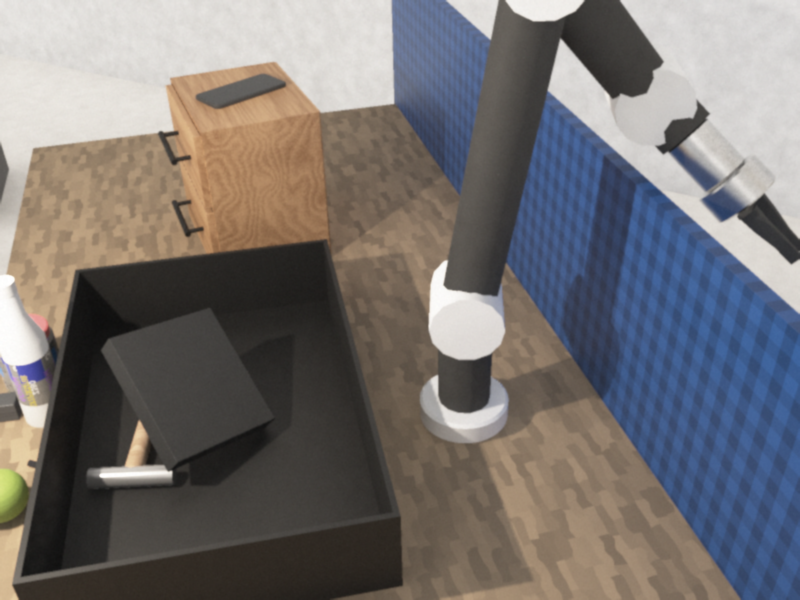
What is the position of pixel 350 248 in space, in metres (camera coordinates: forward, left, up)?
(1.603, 0.093, 0.097)

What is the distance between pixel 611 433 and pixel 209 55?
3.512m

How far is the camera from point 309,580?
945 millimetres

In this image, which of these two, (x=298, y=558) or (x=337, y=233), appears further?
(x=337, y=233)

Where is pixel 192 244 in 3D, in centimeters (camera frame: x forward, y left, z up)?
(162.7, 39.8, 10.6)

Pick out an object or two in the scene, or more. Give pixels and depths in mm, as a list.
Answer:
- box [187, 387]: 1129 mm
- bottle [25, 354]: 1145 mm

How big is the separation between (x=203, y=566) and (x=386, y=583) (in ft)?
0.696

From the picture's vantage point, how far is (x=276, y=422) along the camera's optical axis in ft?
3.972

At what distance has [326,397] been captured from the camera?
1252 millimetres

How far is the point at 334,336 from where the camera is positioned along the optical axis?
4.507 feet

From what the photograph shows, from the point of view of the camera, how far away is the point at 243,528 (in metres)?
1.055

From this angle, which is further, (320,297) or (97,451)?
(320,297)

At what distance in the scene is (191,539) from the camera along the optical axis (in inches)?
41.04

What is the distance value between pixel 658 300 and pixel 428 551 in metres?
0.412

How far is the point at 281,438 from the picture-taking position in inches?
46.61

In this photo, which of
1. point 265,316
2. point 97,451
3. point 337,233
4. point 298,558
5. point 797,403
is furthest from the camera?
point 337,233

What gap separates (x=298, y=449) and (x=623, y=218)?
1.744 ft

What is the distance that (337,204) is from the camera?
1746 mm
